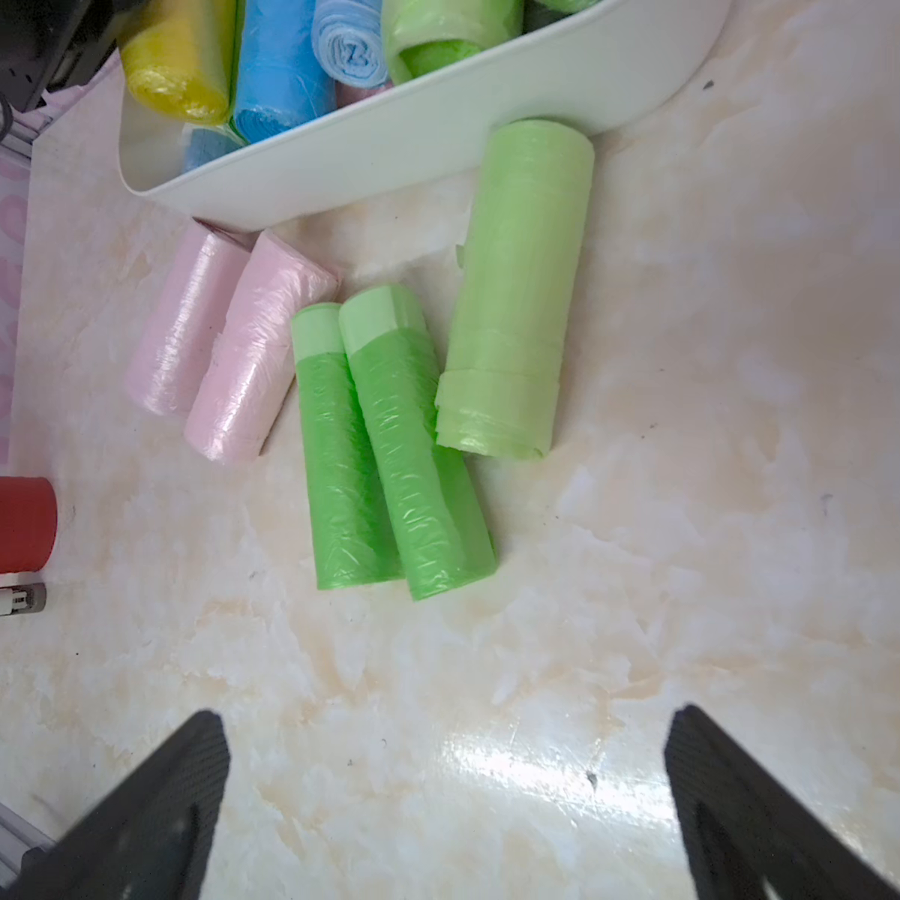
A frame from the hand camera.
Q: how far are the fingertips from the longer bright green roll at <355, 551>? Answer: about 16.8 cm
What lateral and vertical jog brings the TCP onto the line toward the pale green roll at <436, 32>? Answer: left: 0.2 cm; up: 13.5 cm
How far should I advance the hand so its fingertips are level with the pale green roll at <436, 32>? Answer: about 17.5 cm
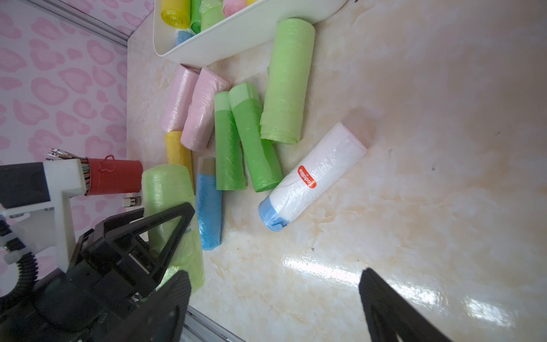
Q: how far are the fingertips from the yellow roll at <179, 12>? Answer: about 41.5 cm
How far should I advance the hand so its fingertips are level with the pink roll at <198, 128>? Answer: about 27.5 cm
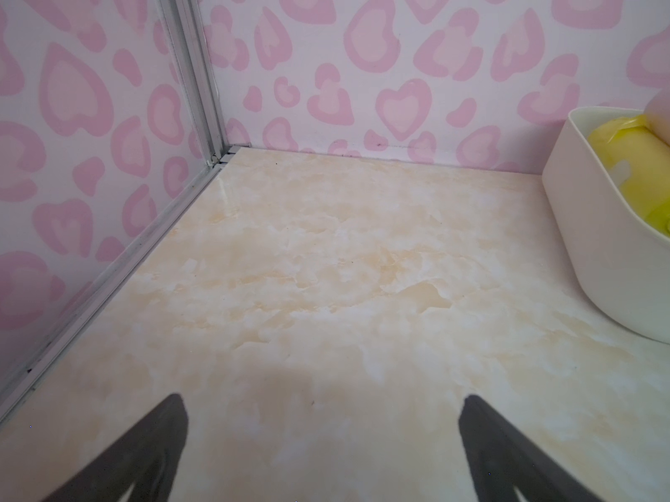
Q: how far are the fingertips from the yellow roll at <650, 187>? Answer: about 28.5 cm
